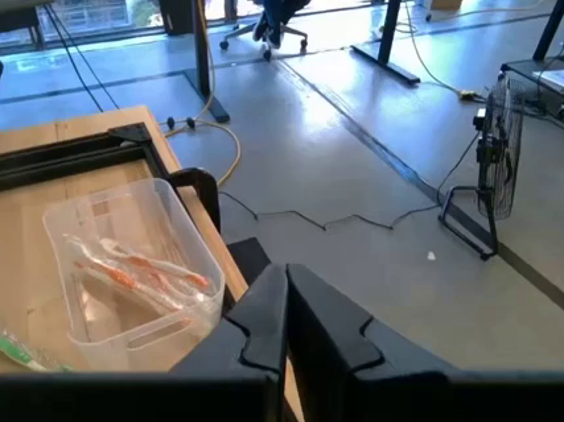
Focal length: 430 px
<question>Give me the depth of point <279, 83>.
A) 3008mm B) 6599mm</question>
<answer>A</answer>
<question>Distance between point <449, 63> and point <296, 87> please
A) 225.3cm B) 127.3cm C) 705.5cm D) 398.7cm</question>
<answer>B</answer>
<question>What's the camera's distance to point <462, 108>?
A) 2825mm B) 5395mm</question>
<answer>A</answer>
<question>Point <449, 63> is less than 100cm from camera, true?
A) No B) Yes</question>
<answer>A</answer>
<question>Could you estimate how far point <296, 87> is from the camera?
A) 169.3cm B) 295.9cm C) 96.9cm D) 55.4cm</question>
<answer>B</answer>
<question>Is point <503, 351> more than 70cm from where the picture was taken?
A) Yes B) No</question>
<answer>A</answer>
